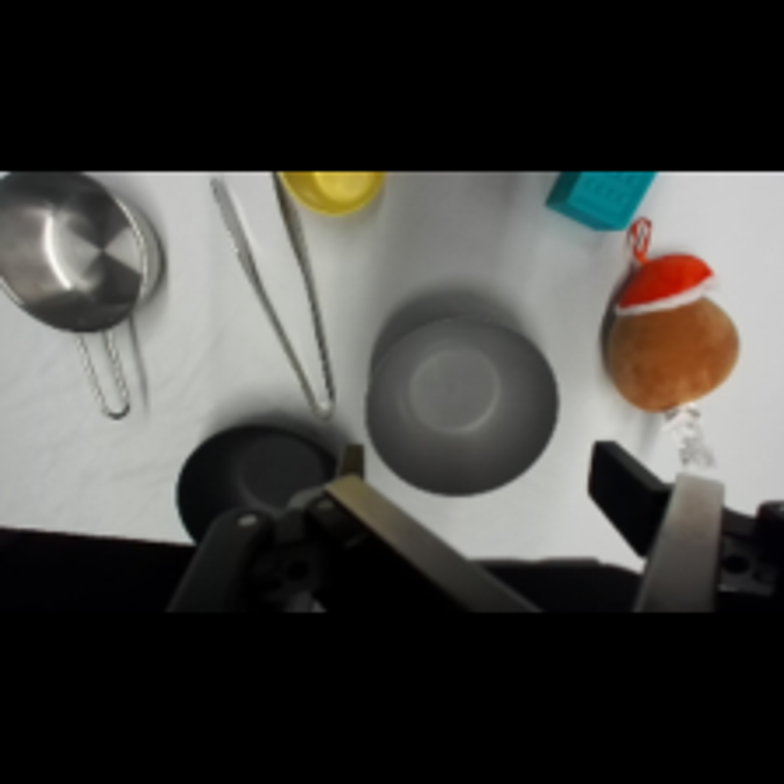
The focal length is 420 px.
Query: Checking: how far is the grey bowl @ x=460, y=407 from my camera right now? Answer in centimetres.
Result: 44.4 centimetres from the camera.
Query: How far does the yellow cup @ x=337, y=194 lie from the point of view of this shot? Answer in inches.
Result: It's roughly 14.8 inches from the lens.
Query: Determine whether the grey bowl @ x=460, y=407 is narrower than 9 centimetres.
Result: No
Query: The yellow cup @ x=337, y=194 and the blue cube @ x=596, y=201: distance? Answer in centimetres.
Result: Around 21.6 centimetres, point to point.
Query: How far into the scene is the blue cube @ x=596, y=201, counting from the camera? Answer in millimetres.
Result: 337 millimetres or so.
